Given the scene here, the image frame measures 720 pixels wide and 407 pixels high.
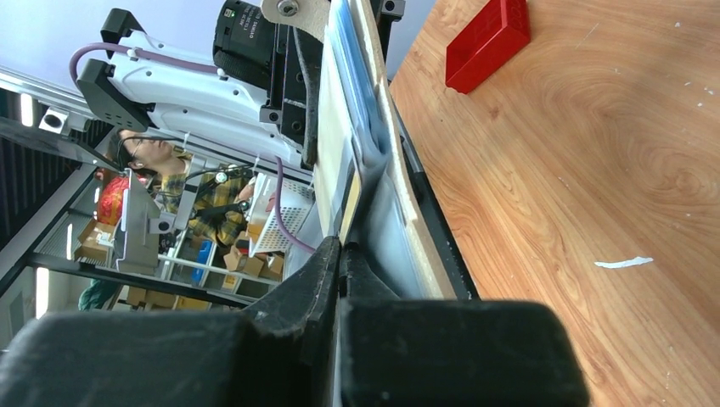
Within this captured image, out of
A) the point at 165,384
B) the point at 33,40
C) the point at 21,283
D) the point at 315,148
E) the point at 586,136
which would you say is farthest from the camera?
the point at 21,283

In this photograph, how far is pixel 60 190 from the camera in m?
4.152

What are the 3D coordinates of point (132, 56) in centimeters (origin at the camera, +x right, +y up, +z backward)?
(-23.4, 15.2, -37.8)

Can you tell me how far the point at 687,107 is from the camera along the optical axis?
21.6 cm

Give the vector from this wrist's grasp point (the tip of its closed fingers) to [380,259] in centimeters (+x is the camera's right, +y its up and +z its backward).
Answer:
(1.4, -0.1, 3.0)

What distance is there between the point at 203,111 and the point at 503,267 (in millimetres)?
376

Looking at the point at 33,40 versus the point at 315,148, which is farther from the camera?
the point at 33,40

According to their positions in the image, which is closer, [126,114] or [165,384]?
[165,384]

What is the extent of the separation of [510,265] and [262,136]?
0.318m

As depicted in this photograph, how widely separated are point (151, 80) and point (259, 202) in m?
0.639

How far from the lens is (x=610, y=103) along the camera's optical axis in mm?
263

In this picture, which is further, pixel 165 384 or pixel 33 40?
pixel 33 40

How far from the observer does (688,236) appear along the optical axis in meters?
0.196

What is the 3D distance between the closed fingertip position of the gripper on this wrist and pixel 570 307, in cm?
18.6

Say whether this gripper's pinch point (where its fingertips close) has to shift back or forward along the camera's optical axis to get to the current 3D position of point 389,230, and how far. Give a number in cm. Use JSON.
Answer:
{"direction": "back", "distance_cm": 3.5}

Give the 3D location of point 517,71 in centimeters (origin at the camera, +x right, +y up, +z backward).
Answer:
(16.5, 13.3, -37.0)

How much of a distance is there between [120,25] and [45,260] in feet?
15.074

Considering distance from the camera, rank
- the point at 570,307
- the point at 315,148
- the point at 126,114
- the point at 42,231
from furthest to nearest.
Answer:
the point at 42,231
the point at 126,114
the point at 570,307
the point at 315,148

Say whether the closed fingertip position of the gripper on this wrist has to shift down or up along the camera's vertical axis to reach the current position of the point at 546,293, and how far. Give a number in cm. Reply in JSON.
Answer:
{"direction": "down", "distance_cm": 4.9}

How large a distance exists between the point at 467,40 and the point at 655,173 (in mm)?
283

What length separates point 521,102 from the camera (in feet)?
1.147

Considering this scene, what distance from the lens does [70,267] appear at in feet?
12.460

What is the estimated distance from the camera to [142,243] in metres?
0.820

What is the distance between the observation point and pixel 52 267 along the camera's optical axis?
3.755 meters

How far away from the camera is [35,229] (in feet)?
12.614

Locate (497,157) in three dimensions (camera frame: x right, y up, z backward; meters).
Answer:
(0.139, 0.044, -0.359)

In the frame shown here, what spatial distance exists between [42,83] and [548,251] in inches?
35.82
